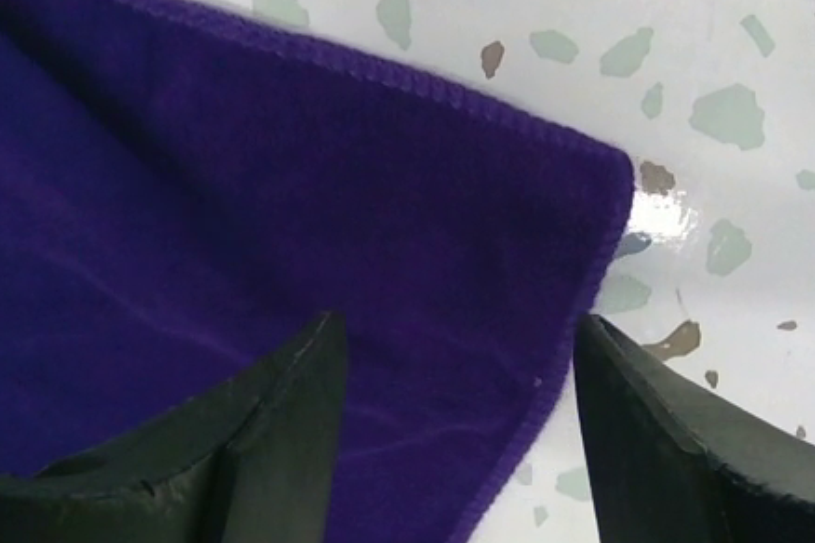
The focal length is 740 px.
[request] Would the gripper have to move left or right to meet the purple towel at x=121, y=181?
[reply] Looks like left.
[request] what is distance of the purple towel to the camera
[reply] It's about 18.6 centimeters away.
